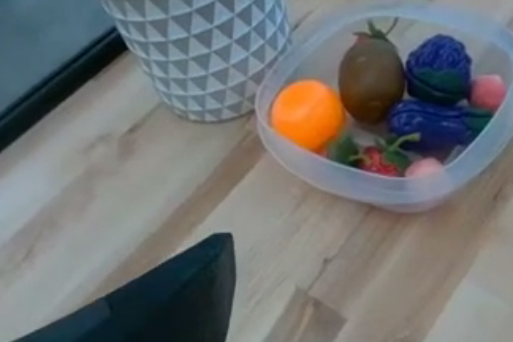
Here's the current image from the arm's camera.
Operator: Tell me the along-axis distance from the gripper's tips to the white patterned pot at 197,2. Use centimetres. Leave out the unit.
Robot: 26.6
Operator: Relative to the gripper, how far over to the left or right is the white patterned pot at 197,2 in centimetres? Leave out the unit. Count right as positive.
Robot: -9.9
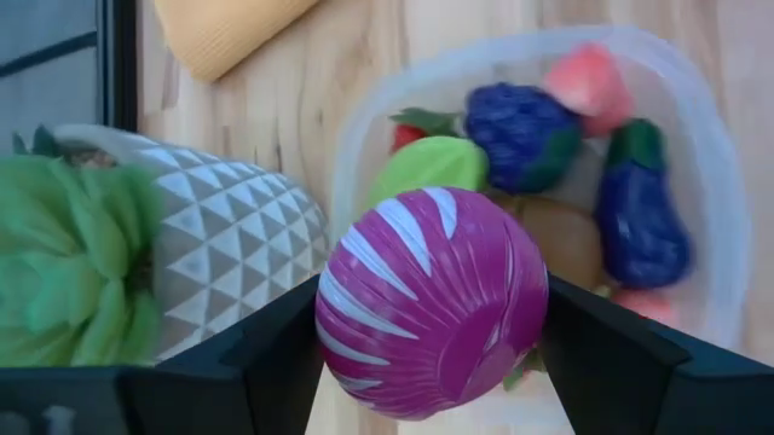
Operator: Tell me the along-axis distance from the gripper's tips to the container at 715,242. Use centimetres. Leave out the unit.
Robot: 7.0
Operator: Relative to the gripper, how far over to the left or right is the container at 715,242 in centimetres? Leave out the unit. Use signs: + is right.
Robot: 14.1
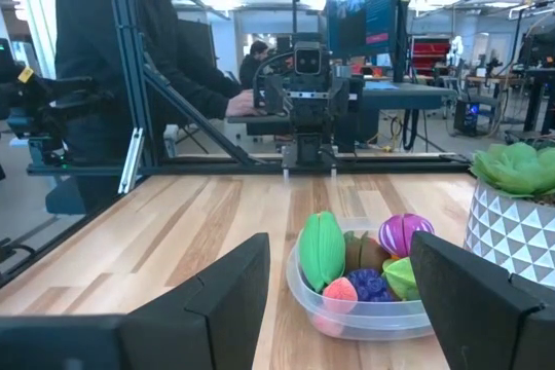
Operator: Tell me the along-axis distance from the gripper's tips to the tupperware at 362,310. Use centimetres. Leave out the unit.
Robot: 13.1
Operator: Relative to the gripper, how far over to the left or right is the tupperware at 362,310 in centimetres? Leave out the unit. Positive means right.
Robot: 3.4
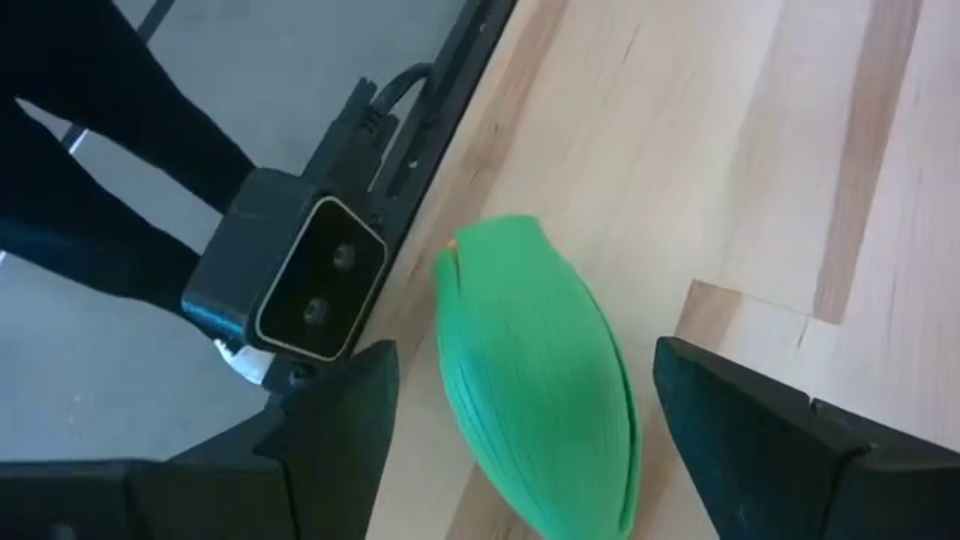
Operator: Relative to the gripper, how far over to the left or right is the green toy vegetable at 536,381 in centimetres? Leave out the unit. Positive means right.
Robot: 0.2
